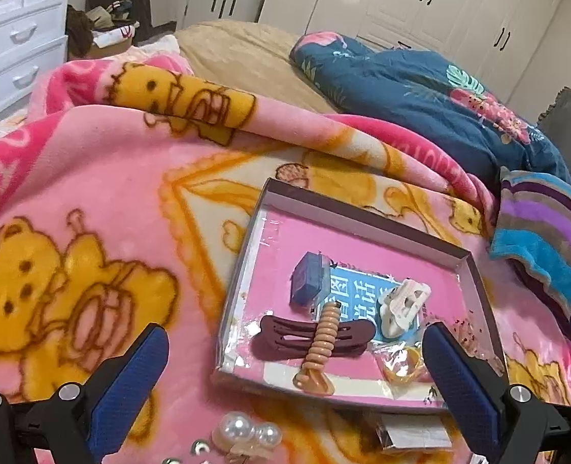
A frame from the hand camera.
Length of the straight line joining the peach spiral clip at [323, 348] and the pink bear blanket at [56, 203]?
12.0 inches
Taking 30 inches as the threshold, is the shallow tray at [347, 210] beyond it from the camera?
no
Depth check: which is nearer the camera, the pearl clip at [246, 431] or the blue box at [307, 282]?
the pearl clip
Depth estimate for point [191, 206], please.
13.1 inches
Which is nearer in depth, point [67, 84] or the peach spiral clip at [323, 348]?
the peach spiral clip at [323, 348]
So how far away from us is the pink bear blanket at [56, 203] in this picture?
10.5 inches
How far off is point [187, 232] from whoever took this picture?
12.0 inches
